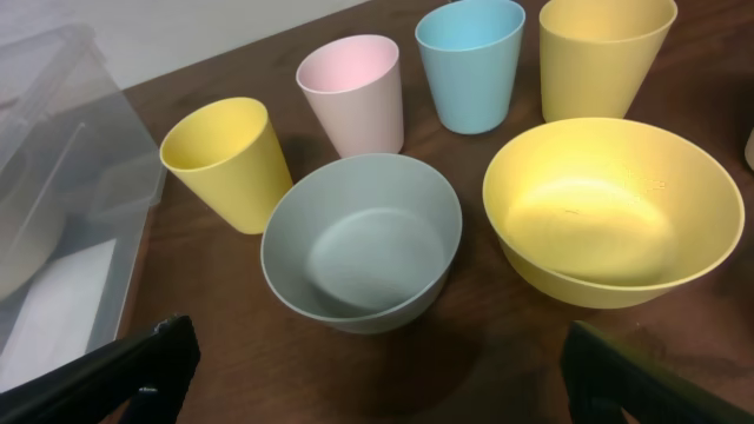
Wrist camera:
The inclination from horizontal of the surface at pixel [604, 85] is 78 deg.
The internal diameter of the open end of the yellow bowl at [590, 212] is 11cm.
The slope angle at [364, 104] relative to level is 80 deg.
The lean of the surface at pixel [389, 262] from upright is 89 deg.
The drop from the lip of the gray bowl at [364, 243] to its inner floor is 4cm.
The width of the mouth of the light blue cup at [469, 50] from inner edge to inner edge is 7cm.
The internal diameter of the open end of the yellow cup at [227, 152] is 7cm.
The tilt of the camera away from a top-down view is 42 deg.
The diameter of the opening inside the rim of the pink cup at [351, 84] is 7cm.
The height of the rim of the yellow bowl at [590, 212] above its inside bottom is 4cm.
